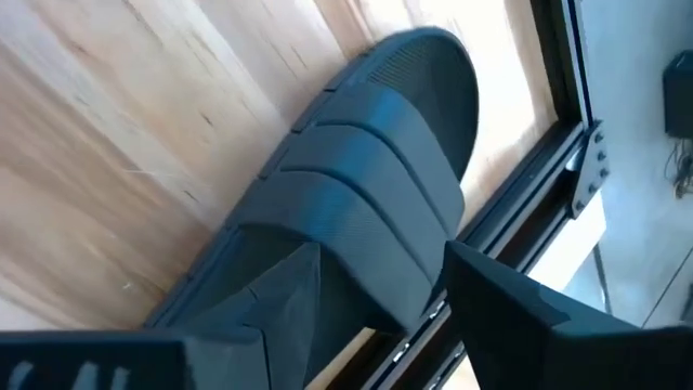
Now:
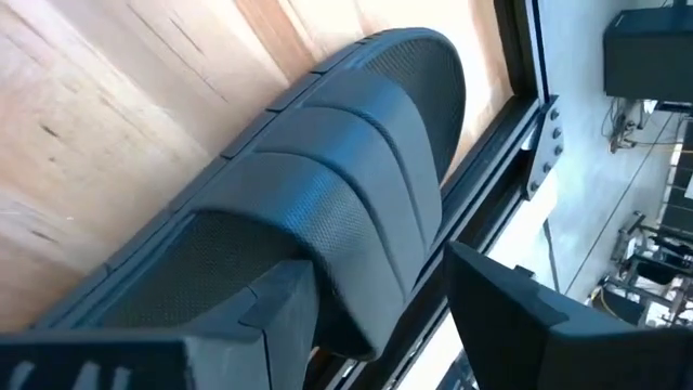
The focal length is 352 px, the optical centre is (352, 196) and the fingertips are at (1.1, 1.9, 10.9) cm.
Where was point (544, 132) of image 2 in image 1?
[588, 154]
